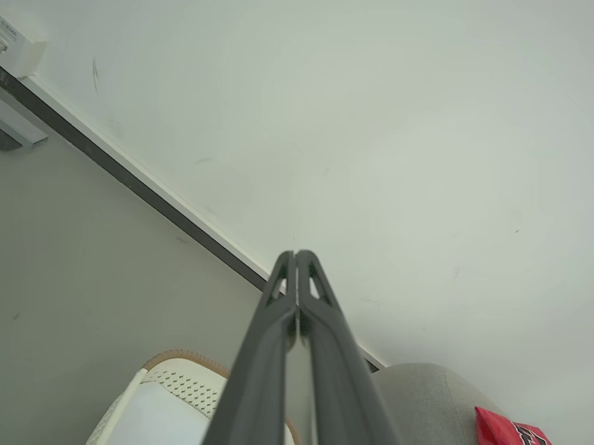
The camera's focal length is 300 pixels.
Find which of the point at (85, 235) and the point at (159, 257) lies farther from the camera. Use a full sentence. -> Looking at the point at (85, 235) and the point at (159, 257), the one further back is the point at (159, 257).
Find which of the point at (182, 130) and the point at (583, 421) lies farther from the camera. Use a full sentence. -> Looking at the point at (182, 130) and the point at (583, 421), the one further back is the point at (583, 421).
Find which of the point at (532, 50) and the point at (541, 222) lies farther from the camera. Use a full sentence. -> Looking at the point at (532, 50) and the point at (541, 222), the one further back is the point at (541, 222).
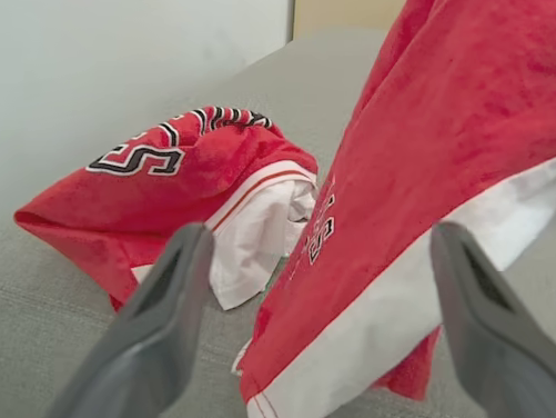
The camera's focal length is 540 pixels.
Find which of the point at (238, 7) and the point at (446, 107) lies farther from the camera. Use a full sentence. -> Looking at the point at (238, 7) and the point at (446, 107), the one further back is the point at (238, 7).
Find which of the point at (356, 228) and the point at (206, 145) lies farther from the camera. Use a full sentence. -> Looking at the point at (356, 228) and the point at (206, 145), the one further back is the point at (206, 145).
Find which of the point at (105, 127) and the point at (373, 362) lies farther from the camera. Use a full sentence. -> Looking at the point at (105, 127) and the point at (373, 362), the one further back is the point at (105, 127).
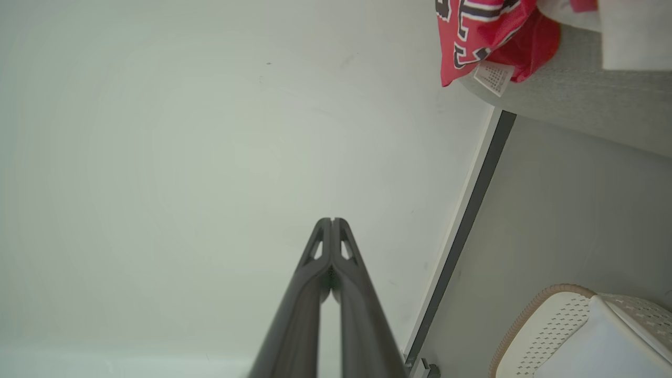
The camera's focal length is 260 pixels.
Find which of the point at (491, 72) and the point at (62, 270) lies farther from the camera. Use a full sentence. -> Looking at the point at (491, 72) and the point at (62, 270), the one further back is the point at (62, 270).
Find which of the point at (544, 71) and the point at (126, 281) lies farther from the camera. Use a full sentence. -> Looking at the point at (544, 71) and the point at (126, 281), the one further back is the point at (126, 281).
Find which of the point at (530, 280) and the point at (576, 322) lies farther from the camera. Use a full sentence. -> Looking at the point at (530, 280) and the point at (576, 322), the one further back is the point at (530, 280).
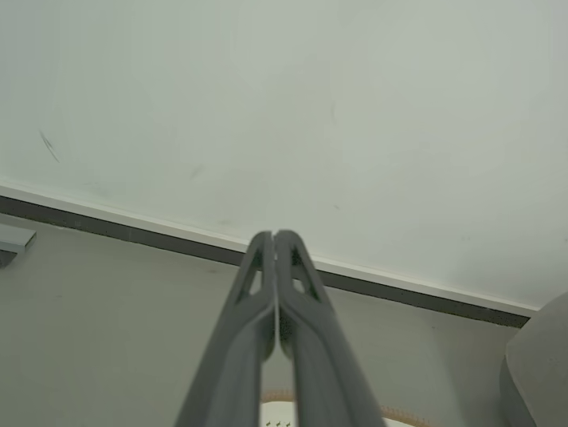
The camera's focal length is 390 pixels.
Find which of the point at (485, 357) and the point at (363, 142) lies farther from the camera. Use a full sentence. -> Looking at the point at (485, 357) and the point at (363, 142), the one further back is the point at (485, 357).
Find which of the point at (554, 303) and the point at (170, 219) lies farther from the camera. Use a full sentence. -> Looking at the point at (554, 303) and the point at (170, 219), the one further back is the point at (170, 219).
